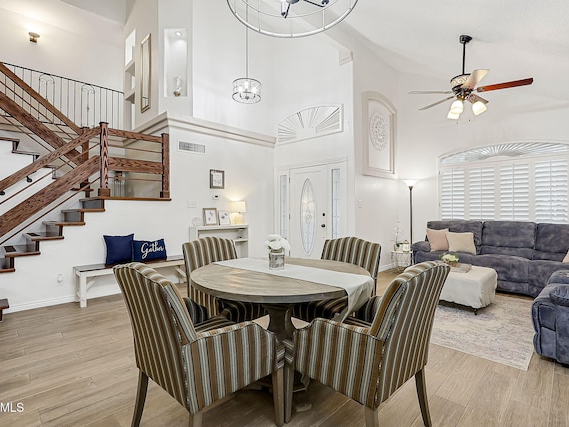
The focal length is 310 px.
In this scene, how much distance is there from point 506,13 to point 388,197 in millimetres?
3940

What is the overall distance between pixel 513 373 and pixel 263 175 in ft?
16.9

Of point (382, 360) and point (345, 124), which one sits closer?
point (382, 360)

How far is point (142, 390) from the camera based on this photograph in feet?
5.41

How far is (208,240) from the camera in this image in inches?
119

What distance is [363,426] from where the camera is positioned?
1766 millimetres

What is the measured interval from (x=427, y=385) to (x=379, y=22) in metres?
4.36

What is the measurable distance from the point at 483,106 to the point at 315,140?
9.86 ft

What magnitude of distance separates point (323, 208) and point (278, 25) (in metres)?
3.87

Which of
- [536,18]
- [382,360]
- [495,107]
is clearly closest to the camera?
[382,360]

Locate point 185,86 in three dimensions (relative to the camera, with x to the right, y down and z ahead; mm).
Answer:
(-1828, -2337, 5606)

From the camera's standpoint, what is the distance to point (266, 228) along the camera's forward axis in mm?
6611

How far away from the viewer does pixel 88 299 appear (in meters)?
4.11

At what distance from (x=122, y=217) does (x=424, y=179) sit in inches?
228

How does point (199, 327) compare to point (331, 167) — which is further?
point (331, 167)

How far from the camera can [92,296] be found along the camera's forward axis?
420 cm

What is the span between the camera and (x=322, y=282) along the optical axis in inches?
77.4

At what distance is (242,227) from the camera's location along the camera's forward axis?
594cm

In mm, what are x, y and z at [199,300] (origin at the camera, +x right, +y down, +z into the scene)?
(-779, 794, 2787)

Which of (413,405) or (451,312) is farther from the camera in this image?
(451,312)

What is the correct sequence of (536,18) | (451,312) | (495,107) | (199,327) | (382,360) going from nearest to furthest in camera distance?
(382,360) → (199,327) → (536,18) → (451,312) → (495,107)

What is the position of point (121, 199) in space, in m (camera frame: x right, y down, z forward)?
(-2.45, -0.21, 4.54)

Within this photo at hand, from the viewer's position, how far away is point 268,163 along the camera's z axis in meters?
6.71
